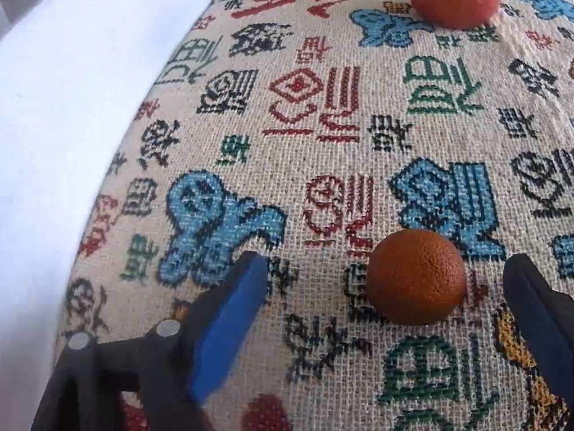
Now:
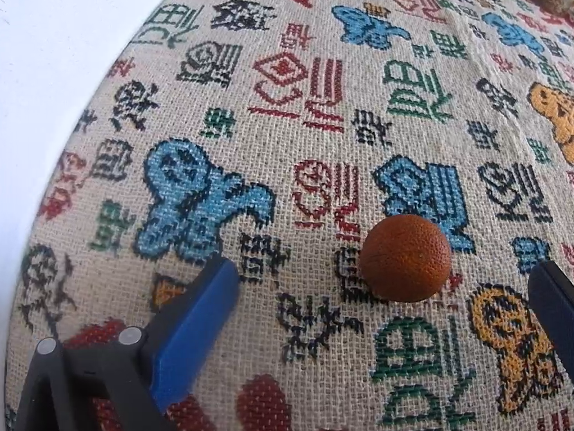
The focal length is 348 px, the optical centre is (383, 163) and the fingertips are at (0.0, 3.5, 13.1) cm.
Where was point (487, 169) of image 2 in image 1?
[522, 160]
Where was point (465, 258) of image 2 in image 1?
[493, 266]
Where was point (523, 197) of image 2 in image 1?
[566, 188]
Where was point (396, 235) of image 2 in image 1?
[400, 250]
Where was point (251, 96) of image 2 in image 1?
[266, 118]
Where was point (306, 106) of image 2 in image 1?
[321, 120]
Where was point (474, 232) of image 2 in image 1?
[504, 235]
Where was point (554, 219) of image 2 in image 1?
out of view
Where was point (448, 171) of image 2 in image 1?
[476, 169]
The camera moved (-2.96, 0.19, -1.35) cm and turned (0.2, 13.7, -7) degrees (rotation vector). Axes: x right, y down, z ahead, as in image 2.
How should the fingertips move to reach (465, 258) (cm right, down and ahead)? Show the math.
Same point in image 1: (493, 266)
Lens distortion: small
With the camera's turn undone = (493, 266) rotated by (-0.2, -13.7, 7) degrees = (394, 270)
Shift in x = 394 − 465 = -71 px
Pixels from centre = 394 − 383 = 11 px
Depth = (focal length × move right − pixels from centre × move ahead) / shift = (348 × (-2.96) − 11 × (-1.35)) / (-71) = (-1030.08 − (-14.85)) / (-71) = -1015.23 / (-71) = 14.3 cm
Right of the camera ≈ 3.6 cm
Down from the camera ≈ 4.1 cm
From the fingertips = (right, down, depth) − fingertips = (3.6, 4.1, 14.3) − (0.0, 3.5, 13.1) = (3.6, 0.6, 1.2) cm
Is that point where the fingertips would close? maybe
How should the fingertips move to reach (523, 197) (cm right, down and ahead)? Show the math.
Same point in image 1: (566, 188)
Lens distortion: too large to triangulate
Depth by eye ≈ 18.0 cm
Right of the camera ≈ 7.8 cm
Down from the camera ≈ 1.9 cm
From the fingertips = (right, down, depth) − fingertips = (7.8, 1.9, 18.0) − (0.0, 3.5, 13.1) = (7.8, -1.6, 4.9) cm
Is that point where the fingertips would close? no
